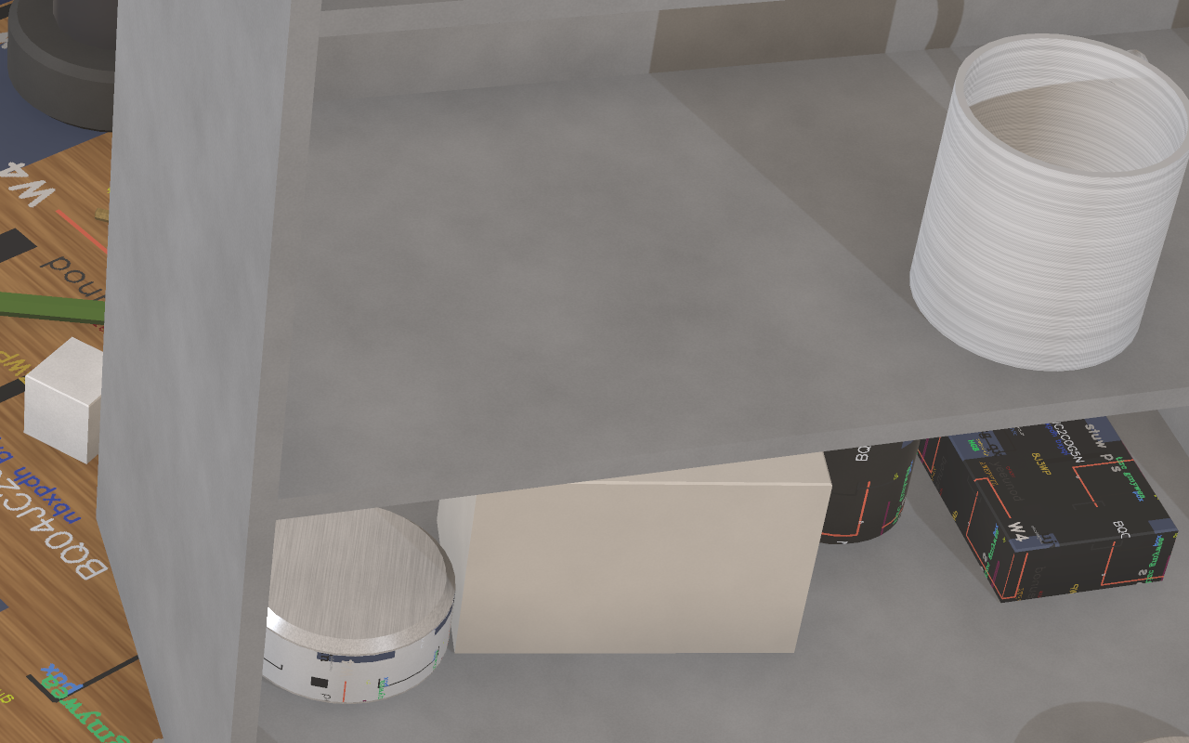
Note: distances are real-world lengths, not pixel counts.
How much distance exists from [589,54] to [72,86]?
0.353 m

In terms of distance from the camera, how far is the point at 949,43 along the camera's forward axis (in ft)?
4.460

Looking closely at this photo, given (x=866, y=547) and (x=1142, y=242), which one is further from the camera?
(x=866, y=547)

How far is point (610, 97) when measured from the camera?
1.305 m

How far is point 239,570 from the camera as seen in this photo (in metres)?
1.130

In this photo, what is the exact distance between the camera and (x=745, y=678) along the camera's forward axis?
1.345 m

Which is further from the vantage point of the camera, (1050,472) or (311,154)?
(1050,472)

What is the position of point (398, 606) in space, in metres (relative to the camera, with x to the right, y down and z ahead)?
(-0.075, 0.090, 1.302)

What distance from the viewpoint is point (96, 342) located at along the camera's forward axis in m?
1.467

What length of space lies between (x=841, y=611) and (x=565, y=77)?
0.821ft

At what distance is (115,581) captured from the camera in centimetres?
135.5

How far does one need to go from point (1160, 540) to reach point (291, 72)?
0.543 m

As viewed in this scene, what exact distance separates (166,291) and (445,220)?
0.351ft

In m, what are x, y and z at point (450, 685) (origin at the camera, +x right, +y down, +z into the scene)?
(-0.056, 0.123, 1.321)

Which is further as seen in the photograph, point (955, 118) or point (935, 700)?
point (935, 700)

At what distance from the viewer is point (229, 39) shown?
1.058 metres

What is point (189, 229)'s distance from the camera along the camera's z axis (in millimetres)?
1147
